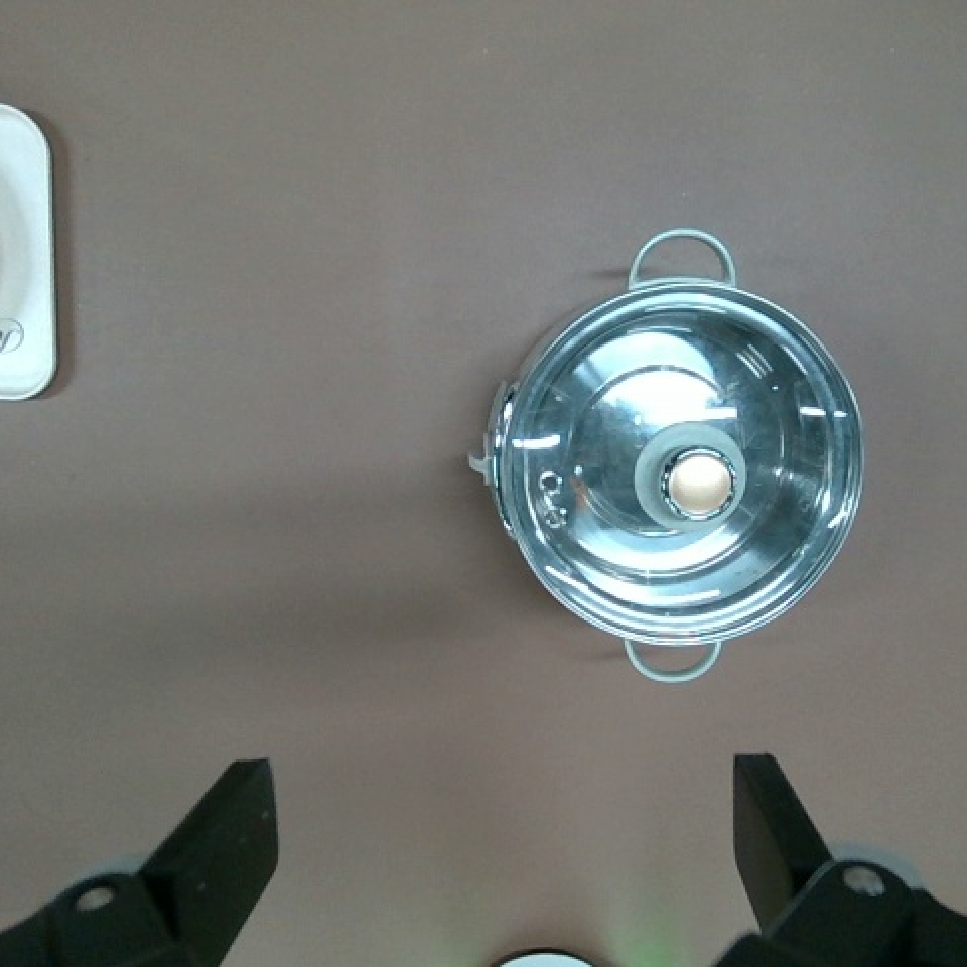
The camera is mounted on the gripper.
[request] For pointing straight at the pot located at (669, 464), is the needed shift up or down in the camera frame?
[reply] up
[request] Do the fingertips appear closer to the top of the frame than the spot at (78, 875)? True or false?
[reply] true
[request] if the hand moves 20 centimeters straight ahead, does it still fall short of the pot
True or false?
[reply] true
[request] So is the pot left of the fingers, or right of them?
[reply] right
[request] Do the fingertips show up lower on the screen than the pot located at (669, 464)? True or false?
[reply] true
